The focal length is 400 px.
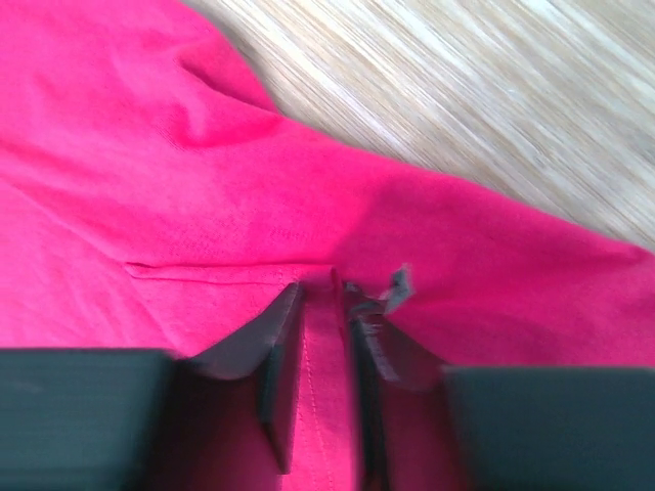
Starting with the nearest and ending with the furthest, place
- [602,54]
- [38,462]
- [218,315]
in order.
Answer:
[38,462], [602,54], [218,315]

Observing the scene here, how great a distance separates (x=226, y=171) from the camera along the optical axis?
5.82 inches

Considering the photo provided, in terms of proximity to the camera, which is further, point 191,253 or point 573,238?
point 191,253

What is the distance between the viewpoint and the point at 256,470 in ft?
0.23

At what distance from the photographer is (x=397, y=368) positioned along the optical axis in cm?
7.4

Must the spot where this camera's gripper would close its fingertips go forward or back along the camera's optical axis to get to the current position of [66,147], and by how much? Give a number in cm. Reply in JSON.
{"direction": "forward", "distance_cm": 2.2}

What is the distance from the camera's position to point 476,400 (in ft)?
0.10

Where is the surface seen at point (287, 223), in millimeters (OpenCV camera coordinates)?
(-16, -8, 149)

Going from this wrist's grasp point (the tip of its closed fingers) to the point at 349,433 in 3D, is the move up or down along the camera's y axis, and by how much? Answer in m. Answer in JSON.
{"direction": "down", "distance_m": 0.056}

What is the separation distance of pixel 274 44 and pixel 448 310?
11.9 centimetres

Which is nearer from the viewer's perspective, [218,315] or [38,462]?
[38,462]

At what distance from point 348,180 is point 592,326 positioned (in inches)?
3.70

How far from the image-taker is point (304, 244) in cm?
15.0

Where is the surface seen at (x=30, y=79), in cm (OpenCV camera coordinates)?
(-12.8, -7.1, 17.0)

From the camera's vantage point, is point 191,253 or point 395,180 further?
point 191,253

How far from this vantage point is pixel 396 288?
14.4cm

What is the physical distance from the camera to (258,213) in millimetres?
152

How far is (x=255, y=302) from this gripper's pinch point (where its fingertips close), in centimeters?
2.8

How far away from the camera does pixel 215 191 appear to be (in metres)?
0.15

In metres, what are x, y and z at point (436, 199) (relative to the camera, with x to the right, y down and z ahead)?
(0.036, -0.015, 0.135)

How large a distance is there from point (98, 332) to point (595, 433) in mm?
204

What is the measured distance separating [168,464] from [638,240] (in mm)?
153

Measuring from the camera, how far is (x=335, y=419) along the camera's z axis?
159mm

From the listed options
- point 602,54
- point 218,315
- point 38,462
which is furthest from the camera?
point 218,315

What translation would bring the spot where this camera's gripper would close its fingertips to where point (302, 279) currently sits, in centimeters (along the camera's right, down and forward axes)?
(-0.7, -0.5, 0.2)

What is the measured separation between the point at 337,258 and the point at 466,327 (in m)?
0.05

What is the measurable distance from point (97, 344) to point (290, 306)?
126 millimetres
